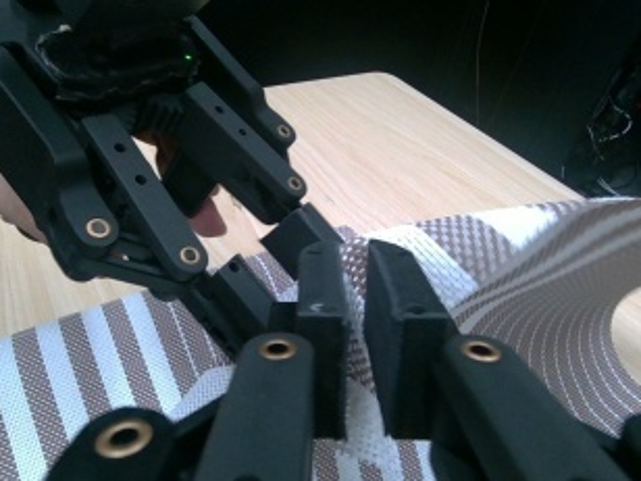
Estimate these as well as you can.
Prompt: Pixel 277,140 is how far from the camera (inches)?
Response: 6.5 in from the camera.

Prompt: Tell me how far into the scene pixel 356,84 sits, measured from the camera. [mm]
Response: Looks like 596 mm.

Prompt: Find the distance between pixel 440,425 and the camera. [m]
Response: 0.072 m from the camera.

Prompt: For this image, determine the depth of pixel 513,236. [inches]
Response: Maybe 5.5 in.

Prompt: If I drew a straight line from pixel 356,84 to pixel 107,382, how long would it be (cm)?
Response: approx 48.5 cm

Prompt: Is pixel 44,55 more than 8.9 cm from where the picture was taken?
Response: yes

